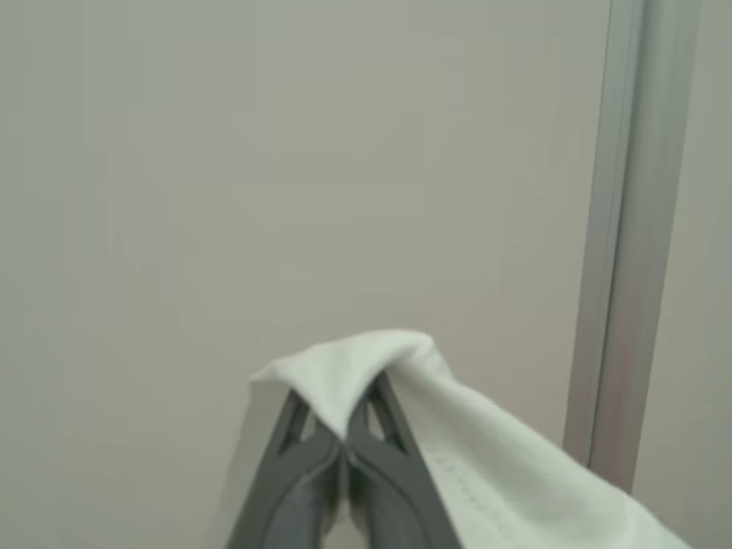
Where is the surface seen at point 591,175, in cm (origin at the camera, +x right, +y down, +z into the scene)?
(16.6, -7.2, 41.9)

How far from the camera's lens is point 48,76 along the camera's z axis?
317 mm

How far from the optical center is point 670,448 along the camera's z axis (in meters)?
0.464

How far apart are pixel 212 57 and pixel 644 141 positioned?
31.2cm

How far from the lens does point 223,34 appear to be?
33.8cm

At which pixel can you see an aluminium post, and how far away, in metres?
(633, 176), 0.431 metres

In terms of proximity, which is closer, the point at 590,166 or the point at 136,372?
the point at 136,372

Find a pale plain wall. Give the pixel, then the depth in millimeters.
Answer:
[22, 176], 320 millimeters

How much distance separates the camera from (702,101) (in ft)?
1.409

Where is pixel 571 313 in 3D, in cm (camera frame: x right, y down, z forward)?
(15.5, 3.1, 42.9)

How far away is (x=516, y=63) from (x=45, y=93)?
298 mm

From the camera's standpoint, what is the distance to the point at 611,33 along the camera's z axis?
402mm

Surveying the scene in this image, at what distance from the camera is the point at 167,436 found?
36.0 centimetres

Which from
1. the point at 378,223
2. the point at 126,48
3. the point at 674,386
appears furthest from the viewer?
the point at 674,386

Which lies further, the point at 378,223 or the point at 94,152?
the point at 378,223

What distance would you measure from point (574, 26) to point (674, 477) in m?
0.367

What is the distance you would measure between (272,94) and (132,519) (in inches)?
11.44

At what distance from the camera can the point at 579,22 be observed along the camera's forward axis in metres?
0.395

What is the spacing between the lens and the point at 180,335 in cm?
35.5
